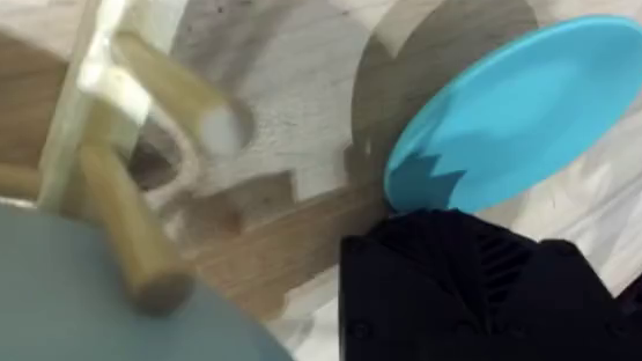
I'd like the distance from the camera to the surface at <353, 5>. 13.8 cm
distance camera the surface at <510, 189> 20.2 cm
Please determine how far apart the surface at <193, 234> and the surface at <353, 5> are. 9.1 cm
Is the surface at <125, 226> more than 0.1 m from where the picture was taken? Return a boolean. false
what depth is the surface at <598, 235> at 39.3 cm
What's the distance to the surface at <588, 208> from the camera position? 34.6 cm
